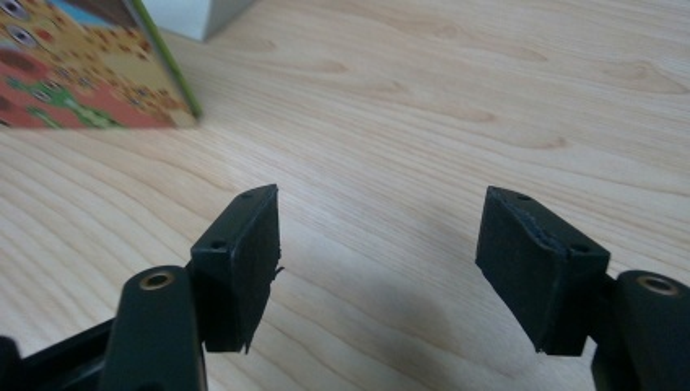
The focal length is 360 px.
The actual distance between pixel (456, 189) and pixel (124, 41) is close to 0.148 meters.
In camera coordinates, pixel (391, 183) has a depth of 0.155 meters.
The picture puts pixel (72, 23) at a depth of 0.134 meters.
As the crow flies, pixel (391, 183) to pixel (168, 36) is 0.178 meters.
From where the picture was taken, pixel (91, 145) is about 0.176 meters away.
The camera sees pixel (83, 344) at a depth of 0.060 meters.
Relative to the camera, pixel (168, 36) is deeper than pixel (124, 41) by 0.084 meters.
